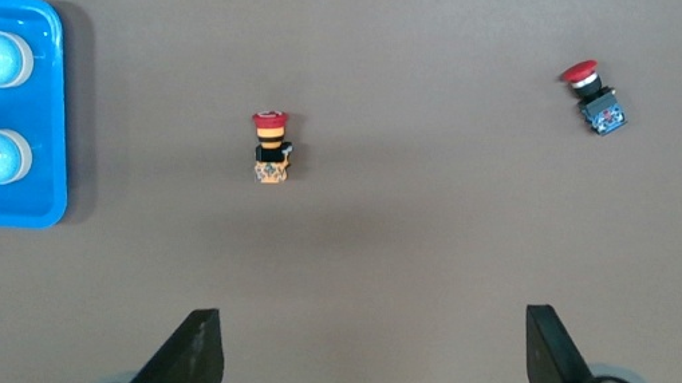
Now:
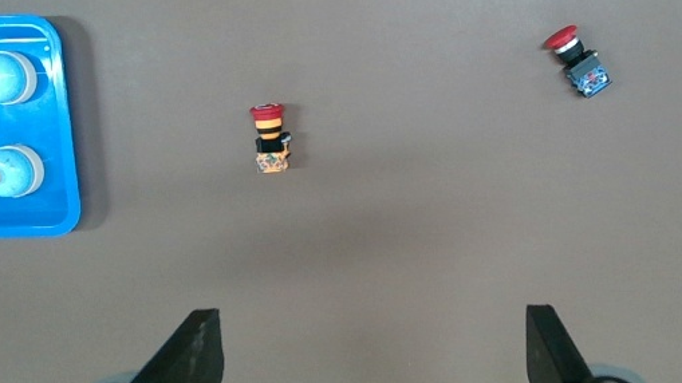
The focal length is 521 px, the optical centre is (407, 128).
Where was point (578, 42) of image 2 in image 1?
[596, 78]
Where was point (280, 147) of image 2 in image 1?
[280, 158]
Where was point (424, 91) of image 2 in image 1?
[433, 113]
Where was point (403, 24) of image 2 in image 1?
[419, 43]
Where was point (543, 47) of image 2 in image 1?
[559, 79]
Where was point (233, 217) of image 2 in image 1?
[225, 224]
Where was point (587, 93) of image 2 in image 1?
[601, 130]
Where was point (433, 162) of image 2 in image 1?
[436, 186]
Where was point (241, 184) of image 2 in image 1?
[236, 190]
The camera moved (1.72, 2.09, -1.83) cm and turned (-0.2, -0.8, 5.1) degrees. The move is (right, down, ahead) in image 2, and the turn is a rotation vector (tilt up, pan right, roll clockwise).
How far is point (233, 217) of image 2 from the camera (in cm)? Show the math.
In image 1: (225, 224)
Lens distortion: small
With the camera's turn undone = (225, 224) rotated by (0.2, 0.8, -5.1) degrees = (242, 237)
Parallax in y = 237 - 217 = 20 px
Pixels from centre = 237 - 128 = 109 px
Depth = (focal length · move down - pixels from centre · move ahead) / parallax = (521 · 2.09 - 109 · (-1.83)) / 20 = (1088.89 - (-199.47)) / 20 = 1288.36 / 20 = 64.4 cm
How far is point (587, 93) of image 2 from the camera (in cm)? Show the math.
In image 1: (601, 130)
Lens distortion: small
With the camera's turn undone = (601, 130) rotated by (0.2, 0.8, -5.1) degrees = (609, 111)
Parallax in x = 609 - 587 = 22 px
Pixels from centre = 609 - 407 = 202 px
Depth = (focal length · move right - pixels from centre · move ahead) / parallax = (521 · 1.72 - 202 · (-1.83)) / 22 = (896.12 - (-369.66)) / 22 = 1265.78 / 22 = 57.5 cm
